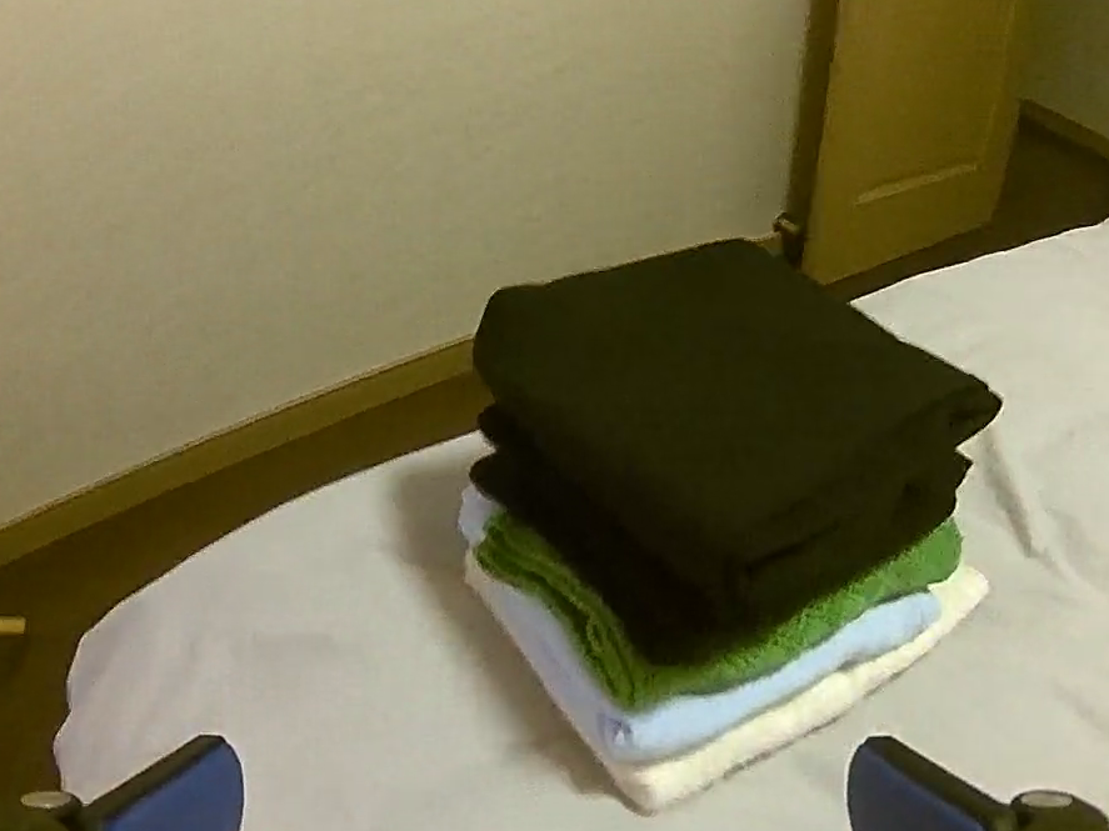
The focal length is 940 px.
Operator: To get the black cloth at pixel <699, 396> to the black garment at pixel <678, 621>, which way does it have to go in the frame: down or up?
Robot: down
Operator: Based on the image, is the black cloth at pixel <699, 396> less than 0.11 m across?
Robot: no
